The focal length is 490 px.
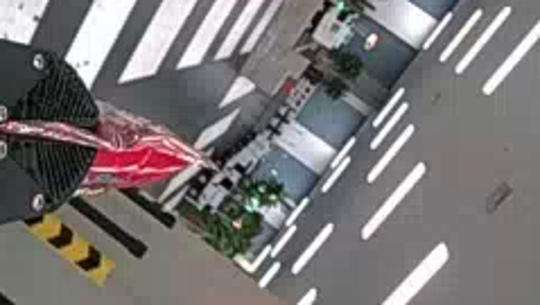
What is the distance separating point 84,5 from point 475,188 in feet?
11.803

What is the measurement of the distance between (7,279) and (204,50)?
2574 millimetres

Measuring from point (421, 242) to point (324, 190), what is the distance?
8.089 m

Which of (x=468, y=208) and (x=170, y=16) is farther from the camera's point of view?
(x=468, y=208)

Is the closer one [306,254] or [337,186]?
[306,254]

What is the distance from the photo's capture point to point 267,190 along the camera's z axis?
11363mm

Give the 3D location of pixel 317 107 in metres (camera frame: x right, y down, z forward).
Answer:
(1.396, -1.362, 14.685)

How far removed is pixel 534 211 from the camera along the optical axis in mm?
3295

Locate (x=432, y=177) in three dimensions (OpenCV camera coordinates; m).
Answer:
(1.865, 0.282, 5.734)

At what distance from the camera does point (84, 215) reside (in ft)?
7.906

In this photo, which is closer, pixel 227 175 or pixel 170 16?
pixel 170 16

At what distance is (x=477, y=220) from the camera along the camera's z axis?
3930mm

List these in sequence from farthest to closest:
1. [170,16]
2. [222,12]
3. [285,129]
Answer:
1. [285,129]
2. [222,12]
3. [170,16]

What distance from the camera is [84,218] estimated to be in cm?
263.4

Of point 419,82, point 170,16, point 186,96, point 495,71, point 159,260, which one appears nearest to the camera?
point 159,260

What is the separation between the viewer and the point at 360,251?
6.354m

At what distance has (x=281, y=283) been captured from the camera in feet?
31.527

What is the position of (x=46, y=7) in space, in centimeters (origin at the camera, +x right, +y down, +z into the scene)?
(-93.6, -60.6, 198.1)

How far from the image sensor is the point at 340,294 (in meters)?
5.935

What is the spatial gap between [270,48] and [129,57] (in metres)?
3.905

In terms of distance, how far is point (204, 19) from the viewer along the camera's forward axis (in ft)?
12.621

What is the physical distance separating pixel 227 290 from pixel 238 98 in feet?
17.025

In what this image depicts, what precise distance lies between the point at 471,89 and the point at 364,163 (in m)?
3.707
